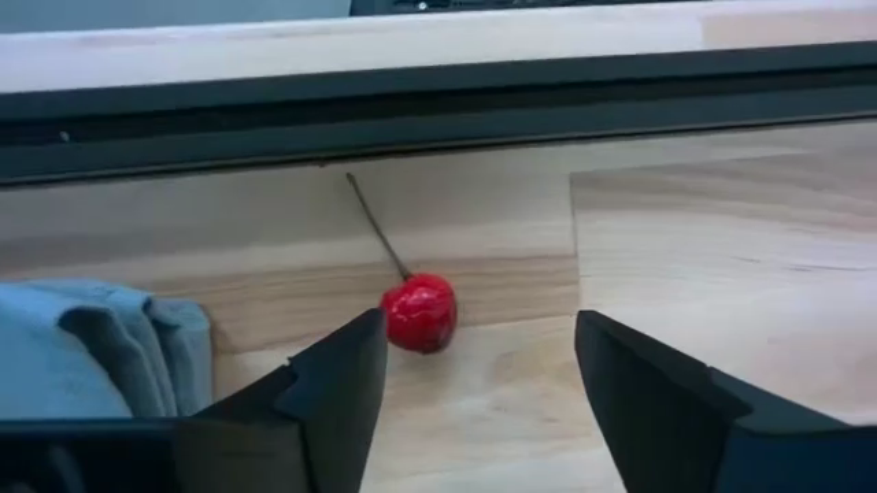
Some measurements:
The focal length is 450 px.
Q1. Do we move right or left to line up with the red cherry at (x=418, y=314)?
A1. left

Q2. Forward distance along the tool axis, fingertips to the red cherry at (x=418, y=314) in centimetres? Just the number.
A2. 0.7

